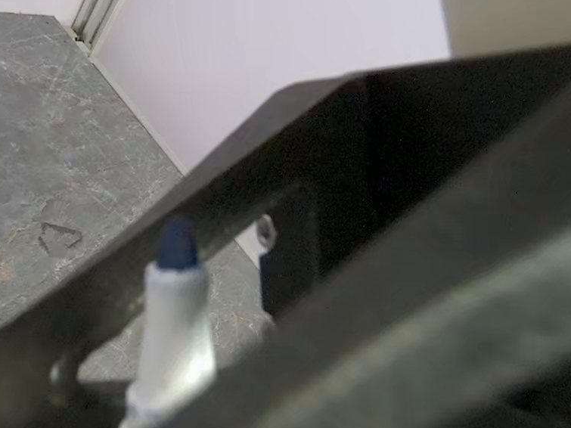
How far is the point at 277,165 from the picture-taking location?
87 mm

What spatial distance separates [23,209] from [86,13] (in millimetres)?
385

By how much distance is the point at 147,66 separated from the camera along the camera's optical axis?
2.348ft

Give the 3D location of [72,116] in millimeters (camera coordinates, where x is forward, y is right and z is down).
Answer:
(559, -243, -105)

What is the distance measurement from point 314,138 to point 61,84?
1.875ft

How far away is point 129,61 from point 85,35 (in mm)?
76

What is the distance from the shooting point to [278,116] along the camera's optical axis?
0.095 meters

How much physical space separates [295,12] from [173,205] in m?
0.602

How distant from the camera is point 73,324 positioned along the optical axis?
67mm

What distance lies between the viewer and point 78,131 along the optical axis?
0.549 m

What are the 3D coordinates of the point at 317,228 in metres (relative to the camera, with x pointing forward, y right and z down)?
(0.094, 0.005, 0.003)

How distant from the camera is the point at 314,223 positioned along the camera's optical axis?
0.309ft

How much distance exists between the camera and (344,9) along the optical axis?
621mm

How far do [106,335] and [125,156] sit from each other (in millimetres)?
544

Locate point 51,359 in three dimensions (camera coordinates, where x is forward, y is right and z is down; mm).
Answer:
(66, -33, 19)

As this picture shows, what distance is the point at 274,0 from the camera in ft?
2.112

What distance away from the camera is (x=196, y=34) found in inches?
26.82
